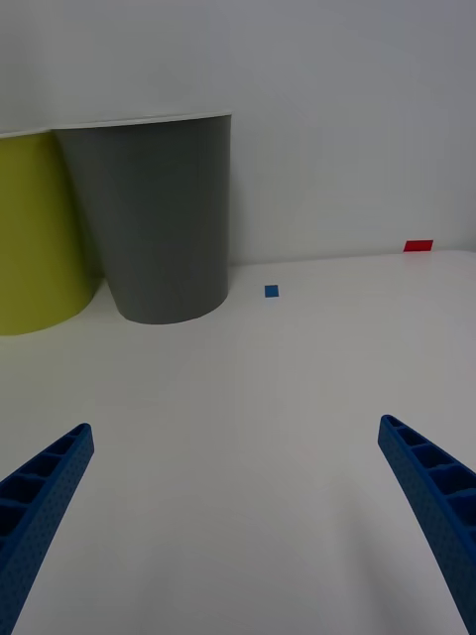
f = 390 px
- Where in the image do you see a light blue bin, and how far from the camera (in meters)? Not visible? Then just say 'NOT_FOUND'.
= NOT_FOUND
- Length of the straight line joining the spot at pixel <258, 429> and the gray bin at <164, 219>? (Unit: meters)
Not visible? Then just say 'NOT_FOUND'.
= 0.252
